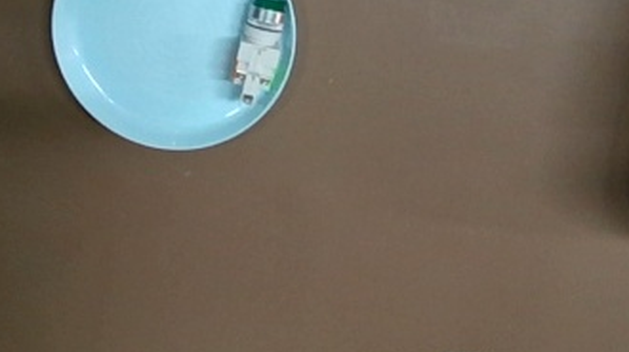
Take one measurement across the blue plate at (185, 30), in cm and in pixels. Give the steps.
True size ≈ 18.4 cm
Endpoints: (52, 30), (294, 30)
Size in pixels = 294 - 52 = 242 px
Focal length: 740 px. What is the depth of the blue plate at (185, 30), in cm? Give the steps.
Depth = focal length × true size / size in pixels = 740 × 18.4 / 242 = 56.3 cm
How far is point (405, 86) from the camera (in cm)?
58.5
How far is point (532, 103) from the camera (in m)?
0.59
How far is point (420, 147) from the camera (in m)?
0.60
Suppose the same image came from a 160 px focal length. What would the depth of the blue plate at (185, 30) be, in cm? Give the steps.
Depth = focal length × true size / size in pixels = 160 × 18.4 / 242 = 12.2 cm
